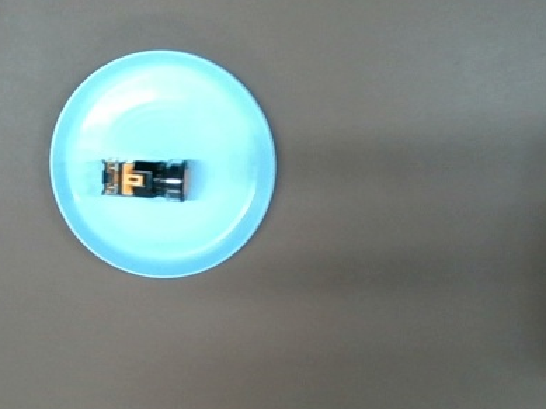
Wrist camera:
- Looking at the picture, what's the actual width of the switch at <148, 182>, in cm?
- 2.8 centimetres wide.
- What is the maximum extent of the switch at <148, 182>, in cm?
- around 6.5 centimetres
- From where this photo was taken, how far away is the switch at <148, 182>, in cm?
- It's roughly 43.2 centimetres from the lens.
